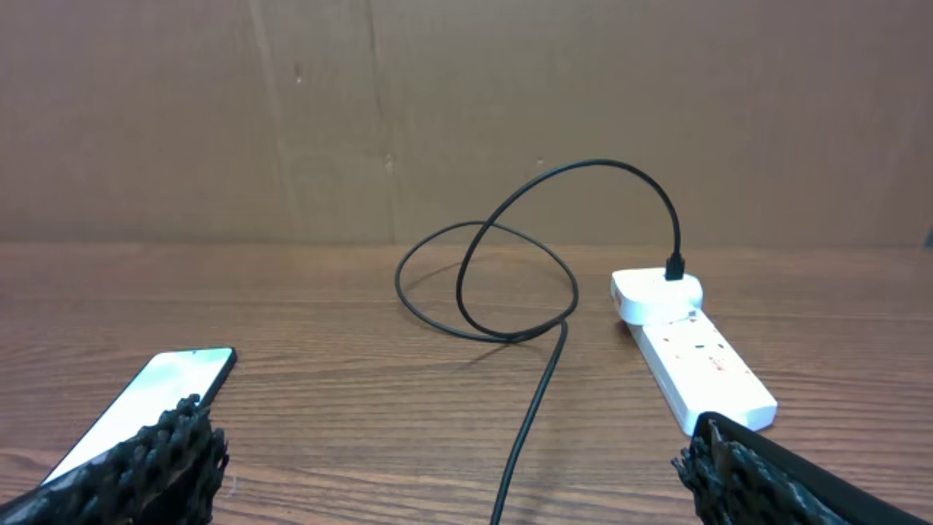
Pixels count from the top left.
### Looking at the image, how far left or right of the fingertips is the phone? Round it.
9 in left.

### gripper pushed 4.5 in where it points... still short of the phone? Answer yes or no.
Yes.

